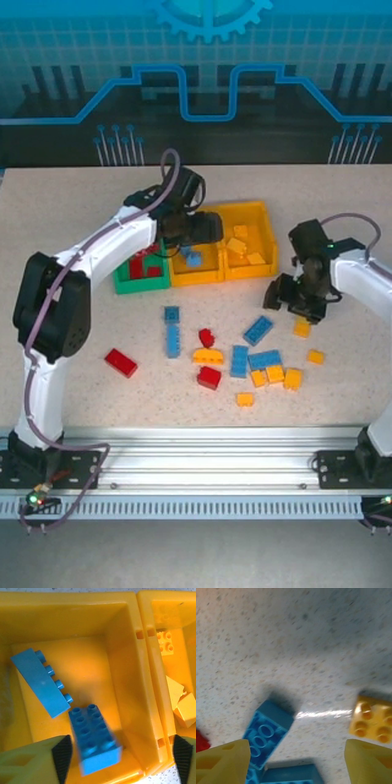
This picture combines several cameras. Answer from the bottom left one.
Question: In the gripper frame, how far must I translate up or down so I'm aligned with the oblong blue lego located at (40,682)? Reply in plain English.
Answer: In the tool frame, the up-or-down offset from the tool line to the oblong blue lego located at (40,682) is 12 mm up.

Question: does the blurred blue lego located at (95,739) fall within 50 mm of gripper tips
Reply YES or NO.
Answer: YES.

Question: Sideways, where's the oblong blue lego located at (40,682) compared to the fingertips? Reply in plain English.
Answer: In the left-right direction, the oblong blue lego located at (40,682) is displaced from the claw by 73 mm to the left.

